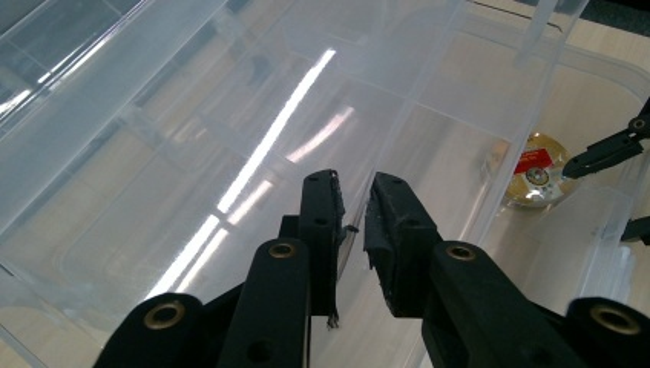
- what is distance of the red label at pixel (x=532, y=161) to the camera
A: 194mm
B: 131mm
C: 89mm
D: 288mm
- D
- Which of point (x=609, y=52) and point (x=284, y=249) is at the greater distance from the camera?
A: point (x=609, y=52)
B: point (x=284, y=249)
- A
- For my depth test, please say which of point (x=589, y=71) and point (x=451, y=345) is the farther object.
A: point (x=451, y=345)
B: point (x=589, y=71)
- B
